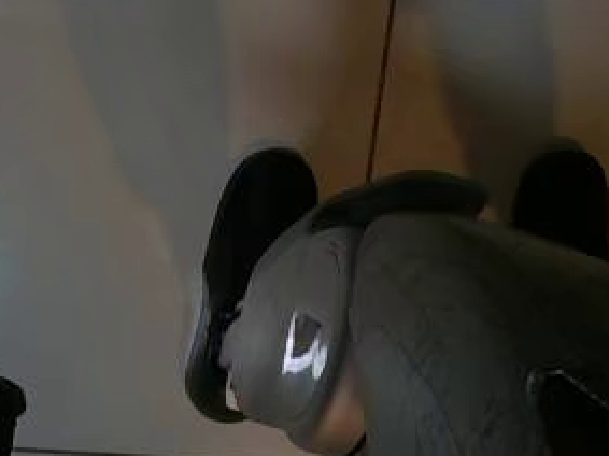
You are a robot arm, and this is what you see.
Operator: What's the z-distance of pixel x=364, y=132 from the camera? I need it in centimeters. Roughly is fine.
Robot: Roughly 62 cm from the viewpoint.
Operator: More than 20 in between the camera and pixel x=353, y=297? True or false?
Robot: False
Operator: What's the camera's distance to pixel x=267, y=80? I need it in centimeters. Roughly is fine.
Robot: 60 cm.
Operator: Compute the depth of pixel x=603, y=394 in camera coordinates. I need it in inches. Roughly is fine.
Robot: It's about 4 in away.
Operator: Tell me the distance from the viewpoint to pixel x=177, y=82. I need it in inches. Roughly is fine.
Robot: Approximately 23 in.
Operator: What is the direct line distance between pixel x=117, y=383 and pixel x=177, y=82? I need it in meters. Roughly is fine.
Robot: 0.21 m or so.
